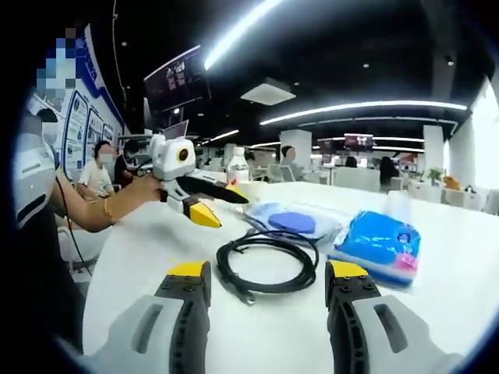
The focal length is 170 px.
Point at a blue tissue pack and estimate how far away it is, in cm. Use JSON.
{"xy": [376, 241], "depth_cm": 16.5}
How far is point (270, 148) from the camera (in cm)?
534.2
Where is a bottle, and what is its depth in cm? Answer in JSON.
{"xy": [238, 169], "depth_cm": 45.9}
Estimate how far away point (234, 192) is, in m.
0.29
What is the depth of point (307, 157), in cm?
507.3
